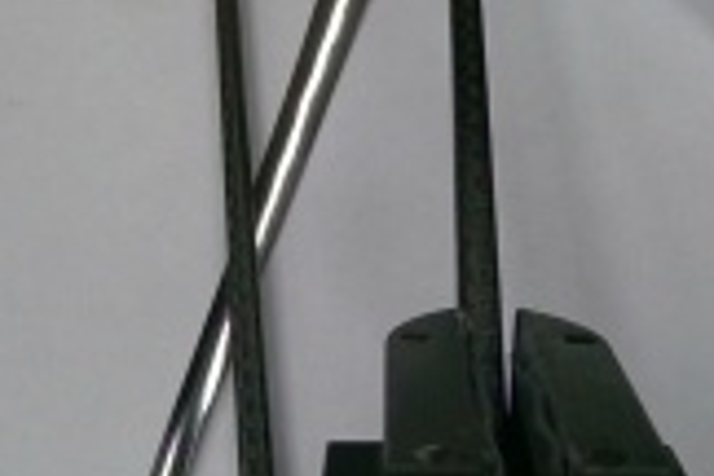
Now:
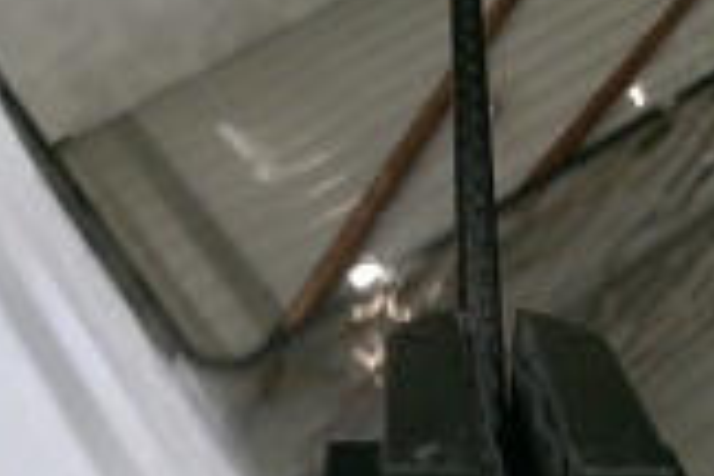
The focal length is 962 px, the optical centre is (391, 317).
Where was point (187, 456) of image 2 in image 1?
out of view
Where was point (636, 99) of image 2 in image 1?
out of view
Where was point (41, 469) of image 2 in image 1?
out of view
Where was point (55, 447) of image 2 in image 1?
out of view
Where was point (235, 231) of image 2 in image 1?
out of view
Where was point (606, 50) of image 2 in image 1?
out of view
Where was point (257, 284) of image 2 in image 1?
out of view
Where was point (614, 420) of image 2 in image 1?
on the gripper
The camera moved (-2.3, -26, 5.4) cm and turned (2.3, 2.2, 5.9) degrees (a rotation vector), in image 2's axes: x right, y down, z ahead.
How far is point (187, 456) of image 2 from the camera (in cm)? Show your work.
In image 1: out of view, so can't triangulate
Depth by eye ~ 25.3 cm
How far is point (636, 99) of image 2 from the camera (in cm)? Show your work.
In image 1: out of view, so can't triangulate
Depth by eye ~ 30.9 cm
